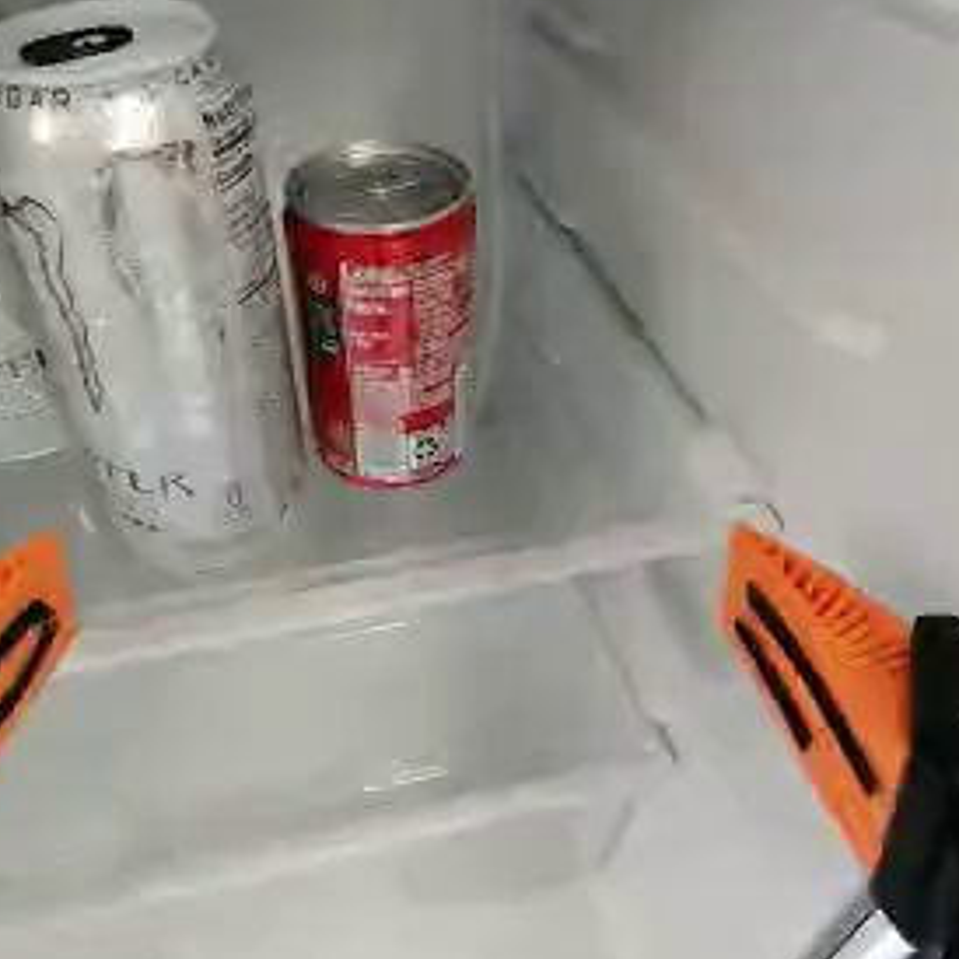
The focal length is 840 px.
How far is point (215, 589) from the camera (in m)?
0.26
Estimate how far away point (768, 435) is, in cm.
27.3
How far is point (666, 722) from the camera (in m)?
0.39
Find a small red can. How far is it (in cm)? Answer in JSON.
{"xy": [376, 211], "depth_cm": 23.3}
